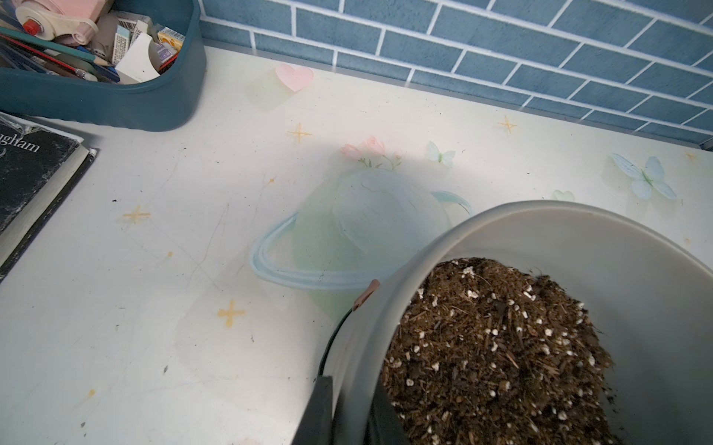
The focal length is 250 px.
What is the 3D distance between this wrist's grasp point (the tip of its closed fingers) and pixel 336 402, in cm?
2.0

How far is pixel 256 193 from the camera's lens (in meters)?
0.282

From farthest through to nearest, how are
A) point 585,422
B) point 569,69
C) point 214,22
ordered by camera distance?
point 569,69, point 214,22, point 585,422

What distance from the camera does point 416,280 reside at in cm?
8.1

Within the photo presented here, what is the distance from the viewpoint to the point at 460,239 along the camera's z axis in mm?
92

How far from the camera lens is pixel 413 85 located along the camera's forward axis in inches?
16.48

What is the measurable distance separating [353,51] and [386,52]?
0.163 ft

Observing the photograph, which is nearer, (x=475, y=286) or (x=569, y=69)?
(x=475, y=286)

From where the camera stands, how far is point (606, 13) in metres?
0.326

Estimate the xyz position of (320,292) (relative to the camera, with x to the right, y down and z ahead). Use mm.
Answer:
(-29, 53, 256)

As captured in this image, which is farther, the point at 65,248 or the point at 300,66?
the point at 300,66

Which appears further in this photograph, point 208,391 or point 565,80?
point 565,80

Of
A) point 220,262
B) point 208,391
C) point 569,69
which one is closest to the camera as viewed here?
point 208,391

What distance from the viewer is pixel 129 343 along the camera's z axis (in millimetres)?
215

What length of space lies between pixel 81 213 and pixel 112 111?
0.100m

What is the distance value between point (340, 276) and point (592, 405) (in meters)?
0.200

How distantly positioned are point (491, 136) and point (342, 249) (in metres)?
0.301

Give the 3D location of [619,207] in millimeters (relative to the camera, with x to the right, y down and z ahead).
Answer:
(420, -45, 385)

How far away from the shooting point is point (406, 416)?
13.1 centimetres

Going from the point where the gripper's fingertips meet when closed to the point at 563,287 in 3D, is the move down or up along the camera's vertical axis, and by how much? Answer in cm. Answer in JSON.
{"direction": "up", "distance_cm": 2.2}

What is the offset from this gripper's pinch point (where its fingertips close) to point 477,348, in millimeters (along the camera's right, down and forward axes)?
(78, 12, 55)

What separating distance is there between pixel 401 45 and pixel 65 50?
0.392m

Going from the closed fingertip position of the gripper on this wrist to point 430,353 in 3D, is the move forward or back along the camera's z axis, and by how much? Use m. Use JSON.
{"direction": "forward", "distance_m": 0.049}

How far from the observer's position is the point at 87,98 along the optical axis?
235 mm

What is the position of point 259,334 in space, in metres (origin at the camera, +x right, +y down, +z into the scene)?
(-0.084, 0.084, 0.234)

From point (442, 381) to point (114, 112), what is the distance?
0.369 m

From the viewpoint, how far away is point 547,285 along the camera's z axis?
0.519ft
